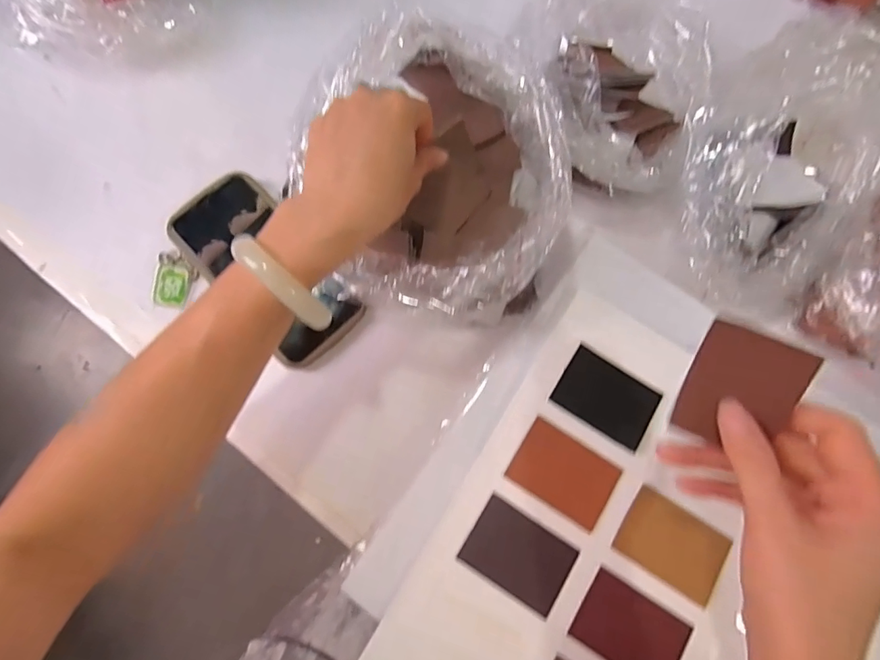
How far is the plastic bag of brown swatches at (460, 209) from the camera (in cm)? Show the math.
Endpoints: (417, 9), (419, 308)
Actual size ≈ 21.3 cm
Size in pixels = √((419 - 417)² + (308 - 9)²) = 299 px
Focal length ≈ 480 px
Distance = focal length × actual size / size in pixels = 480 × 21.3 / 299 = 34.2 cm
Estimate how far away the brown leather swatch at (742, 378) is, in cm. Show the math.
Endpoints: (764, 334), (717, 445)
Actual size ≈ 6.1 cm
Size in pixels = √((764 - 717)² + (445 - 334)²) = 121 px
Distance = focal length × actual size / size in pixels = 480 × 6.1 / 121 = 24.2 cm
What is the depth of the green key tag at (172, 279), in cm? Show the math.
Endpoints: (175, 250), (175, 309)
Actual size ≈ 4.7 cm
Size in pixels = 309 - 250 = 59 px
Distance = focal length × actual size / size in pixels = 480 × 4.7 / 59 = 38.2 cm
